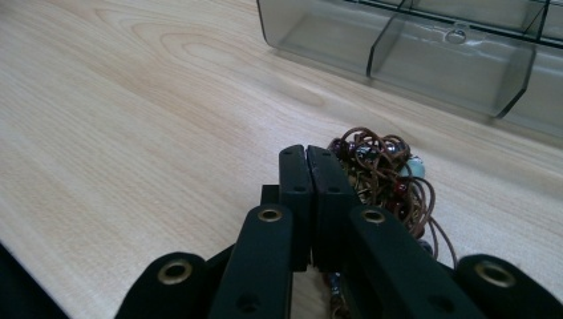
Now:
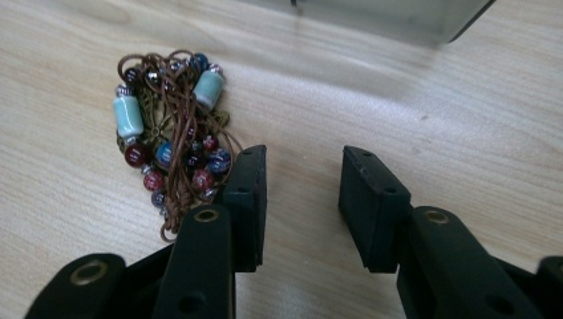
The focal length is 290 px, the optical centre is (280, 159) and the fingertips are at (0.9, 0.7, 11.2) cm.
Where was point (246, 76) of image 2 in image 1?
[440, 170]
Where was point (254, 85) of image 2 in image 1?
[450, 180]
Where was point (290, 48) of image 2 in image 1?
[484, 153]
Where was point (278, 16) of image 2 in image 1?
[468, 123]
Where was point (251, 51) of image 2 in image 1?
[444, 149]
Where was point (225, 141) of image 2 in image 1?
[429, 230]
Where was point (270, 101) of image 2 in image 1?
[469, 199]
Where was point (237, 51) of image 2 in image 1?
[429, 146]
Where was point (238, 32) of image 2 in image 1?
[429, 131]
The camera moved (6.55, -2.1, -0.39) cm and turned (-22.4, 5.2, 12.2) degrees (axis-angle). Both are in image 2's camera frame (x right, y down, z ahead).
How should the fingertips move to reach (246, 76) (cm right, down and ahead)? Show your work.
In image 1: (440, 170)
Lens distortion: small
With the camera's turn undone = (440, 170) rotated by (22.4, -5.2, -12.2) degrees = (405, 21)
Parallax in x = 405 - 246 = 159 px
Pixels from centre = 405 - 280 = 125 px
Depth = (focal length * move right - pixels from centre * move ahead) / parallax = (290 * 6.55 - 125 * (-0.39)) / 159 = (1899.5 - (-48.75)) / 159 = 1948.25 / 159 = 12.3 cm
Right of the camera = (x - centre x) * depth / focal length = (246 - 280) * 12.3 / 290 = -1.4 cm
Down from the camera = (y - centre y) * depth / focal length = (76 - 159) * 12.3 / 290 = -3.5 cm
Offset = (right, down, depth) - fingertips = (-1.4, -3.5, 12.3) - (0.9, 0.7, 11.2) = (-2.3, -4.2, 1.1) cm
Between the fingers? no
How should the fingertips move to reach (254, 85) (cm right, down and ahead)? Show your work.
In image 1: (450, 180)
Lens distortion: small
With the camera's turn undone = (450, 180) rotated by (22.4, -5.2, -12.2) degrees = (415, 30)
Parallax in x = 415 - 254 = 161 px
Pixels from centre = 415 - 280 = 135 px
Depth = (focal length * move right - pixels from centre * move ahead) / parallax = (290 * 6.55 - 135 * (-0.39)) / 161 = (1899.5 - (-52.65)) / 161 = 1952.15 / 161 = 12.1 cm
Right of the camera = (x - centre x) * depth / focal length = (254 - 280) * 12.1 / 290 = -1.1 cm
Down from the camera = (y - centre y) * depth / focal length = (85 - 159) * 12.1 / 290 = -3.1 cm
Offset = (right, down, depth) - fingertips = (-1.1, -3.1, 12.1) - (0.9, 0.7, 11.2) = (-2.0, -3.8, 0.9) cm
Between the fingers? no
